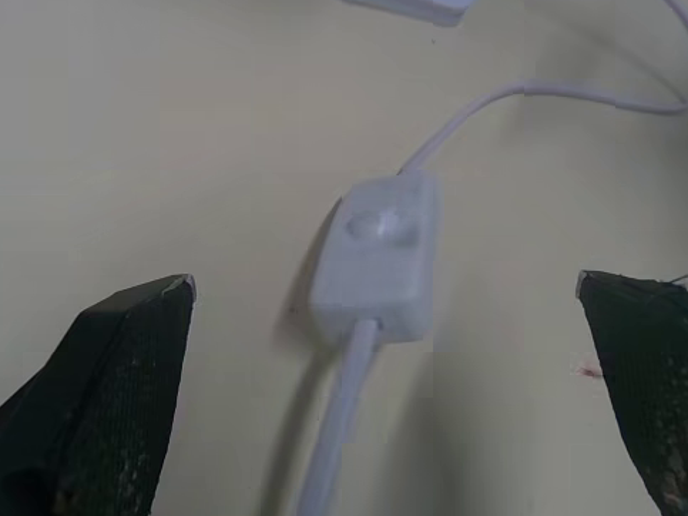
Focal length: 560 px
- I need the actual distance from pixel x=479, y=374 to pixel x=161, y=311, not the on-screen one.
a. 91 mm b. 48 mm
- a. 91 mm
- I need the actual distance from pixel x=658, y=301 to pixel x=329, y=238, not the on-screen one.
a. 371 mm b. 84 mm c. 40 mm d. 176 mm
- b. 84 mm
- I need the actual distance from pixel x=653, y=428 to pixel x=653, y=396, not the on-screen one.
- 4 mm.
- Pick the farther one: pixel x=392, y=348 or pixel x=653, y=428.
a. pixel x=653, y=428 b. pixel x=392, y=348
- b. pixel x=392, y=348
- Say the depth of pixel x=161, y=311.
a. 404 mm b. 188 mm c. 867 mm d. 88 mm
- d. 88 mm
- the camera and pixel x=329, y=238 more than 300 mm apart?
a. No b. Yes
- a. No
